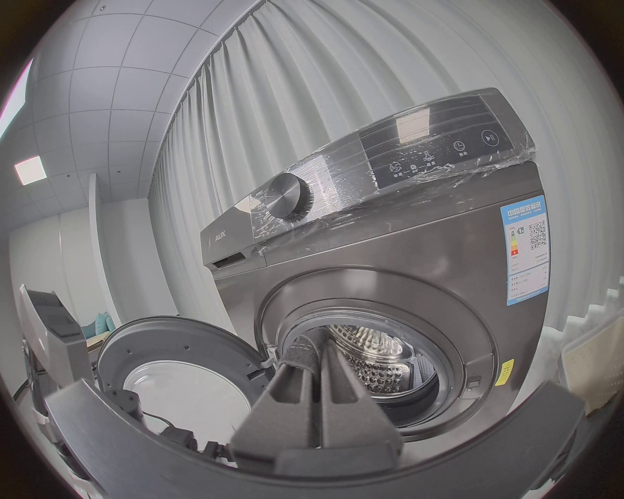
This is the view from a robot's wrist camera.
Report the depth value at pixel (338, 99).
0.567 m
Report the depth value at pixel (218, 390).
0.253 m
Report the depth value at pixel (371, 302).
0.207 m
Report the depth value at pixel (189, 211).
1.477 m
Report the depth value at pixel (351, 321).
0.220 m
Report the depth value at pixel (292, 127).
0.734 m
